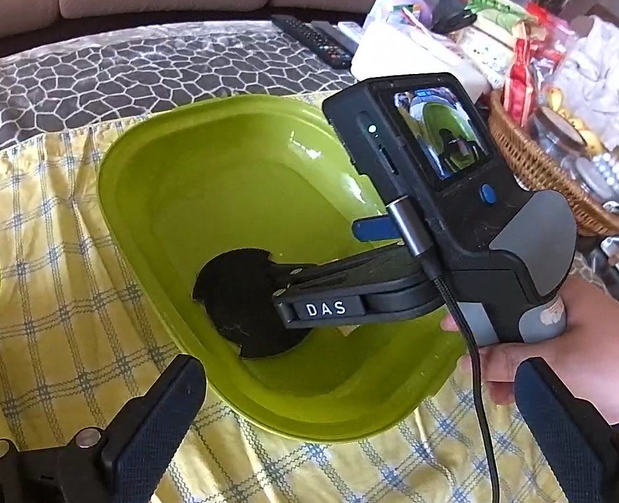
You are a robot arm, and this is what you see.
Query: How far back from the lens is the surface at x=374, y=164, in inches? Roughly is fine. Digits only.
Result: 6
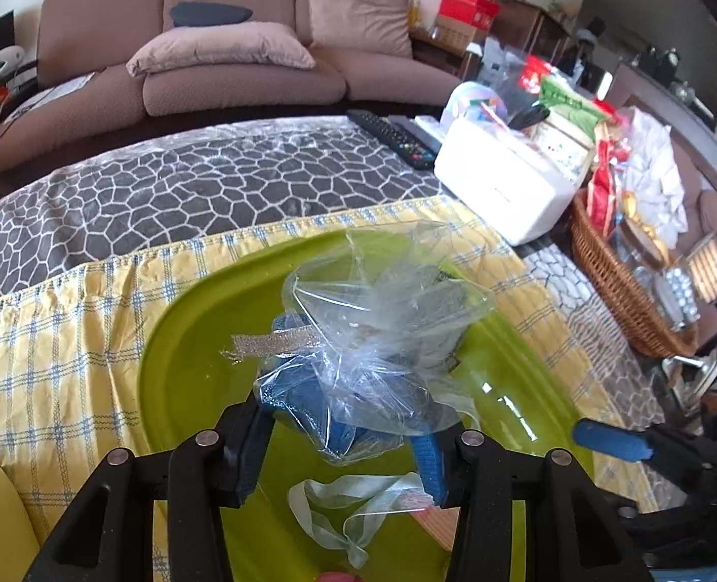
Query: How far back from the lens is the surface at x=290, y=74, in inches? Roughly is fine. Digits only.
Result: 28
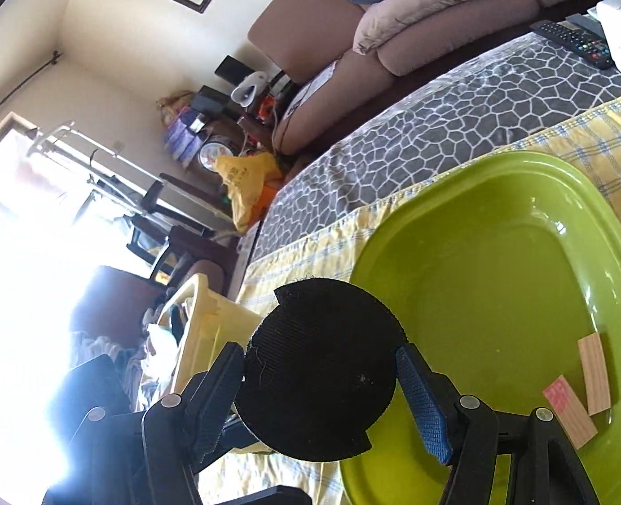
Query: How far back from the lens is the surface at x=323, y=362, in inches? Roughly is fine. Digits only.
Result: 5
